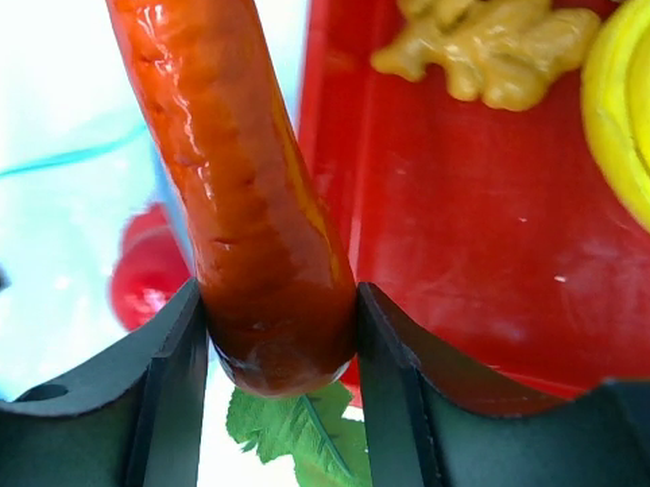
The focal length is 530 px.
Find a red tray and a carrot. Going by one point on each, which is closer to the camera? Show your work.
Red tray: pixel (480, 213), depth ≈ 34.4 cm
Carrot: pixel (274, 271), depth ≈ 12.1 cm
Depths: 12.1 < 34.4
Closer to the camera: carrot
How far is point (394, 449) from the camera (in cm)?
9.2
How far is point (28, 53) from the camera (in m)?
0.53
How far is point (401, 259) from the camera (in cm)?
36.7
